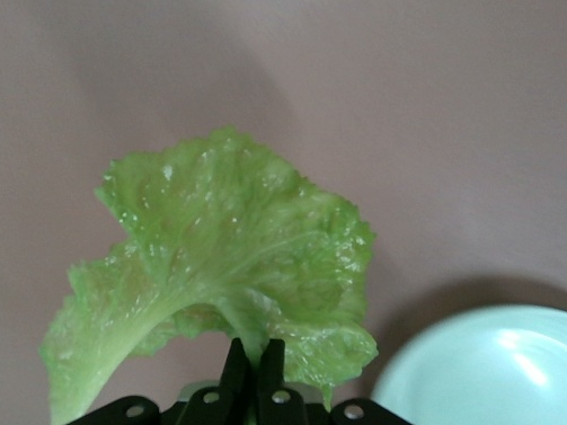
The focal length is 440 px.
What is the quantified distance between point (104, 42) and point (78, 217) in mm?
134

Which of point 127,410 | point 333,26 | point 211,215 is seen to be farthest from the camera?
point 333,26

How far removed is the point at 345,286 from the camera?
16.2cm

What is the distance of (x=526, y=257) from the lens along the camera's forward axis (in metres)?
0.30

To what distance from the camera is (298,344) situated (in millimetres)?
159

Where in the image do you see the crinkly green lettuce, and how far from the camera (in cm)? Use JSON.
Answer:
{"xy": [220, 267], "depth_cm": 15.3}

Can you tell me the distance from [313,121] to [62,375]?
21.2cm

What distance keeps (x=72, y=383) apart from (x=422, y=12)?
27.6 cm

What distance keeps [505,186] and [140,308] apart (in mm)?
249

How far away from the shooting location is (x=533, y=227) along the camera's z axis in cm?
29.8

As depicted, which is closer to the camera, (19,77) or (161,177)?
(161,177)

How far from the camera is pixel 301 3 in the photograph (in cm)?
28.2

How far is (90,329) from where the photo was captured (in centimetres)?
16.4

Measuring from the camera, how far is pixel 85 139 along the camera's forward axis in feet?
1.07

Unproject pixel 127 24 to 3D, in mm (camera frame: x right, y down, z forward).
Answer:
(-107, -130, 300)

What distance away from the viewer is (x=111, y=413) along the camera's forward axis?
11.1 centimetres

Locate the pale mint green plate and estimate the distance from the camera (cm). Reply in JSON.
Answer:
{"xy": [506, 397], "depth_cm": 32.5}

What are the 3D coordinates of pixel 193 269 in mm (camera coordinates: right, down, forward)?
(-32, 20, 153)

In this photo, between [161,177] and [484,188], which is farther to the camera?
[484,188]
